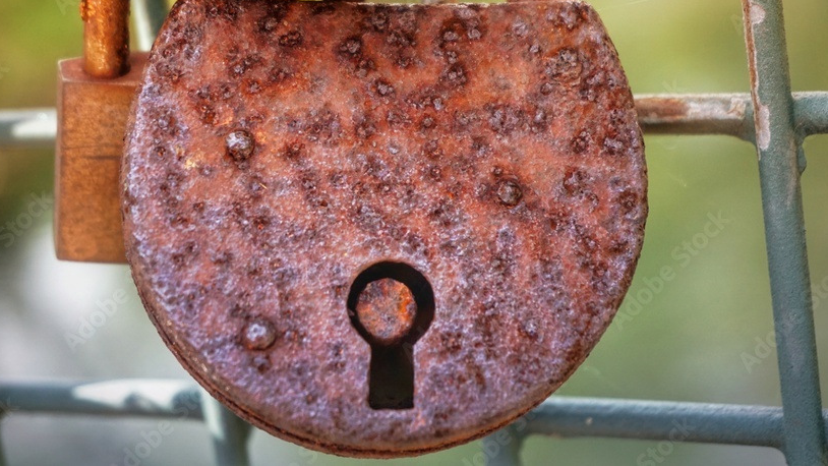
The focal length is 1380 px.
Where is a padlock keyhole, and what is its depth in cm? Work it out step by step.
Position in the image: (391, 328)
Edges: (391, 408), (392, 261)
Size in the image = √((392 − 391)² + (408 − 261)²) = 147 px
Actual size ≈ 1.7 cm
Depth = focal length × actual size / size in the image = 1380 × 1.7 / 147 = 16.0 cm
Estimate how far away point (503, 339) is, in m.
0.16
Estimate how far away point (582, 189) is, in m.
0.16
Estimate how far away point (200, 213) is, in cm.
15.7
